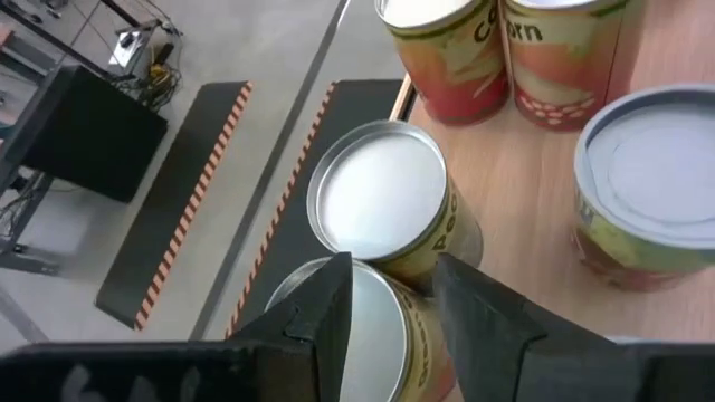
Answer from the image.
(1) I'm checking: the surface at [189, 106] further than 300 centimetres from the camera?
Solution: No
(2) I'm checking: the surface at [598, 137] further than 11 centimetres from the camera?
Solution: Yes
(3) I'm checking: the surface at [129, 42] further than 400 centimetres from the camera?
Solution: No
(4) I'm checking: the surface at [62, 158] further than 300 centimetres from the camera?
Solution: No
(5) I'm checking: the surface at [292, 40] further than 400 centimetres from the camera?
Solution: No
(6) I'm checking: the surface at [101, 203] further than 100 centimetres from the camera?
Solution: Yes
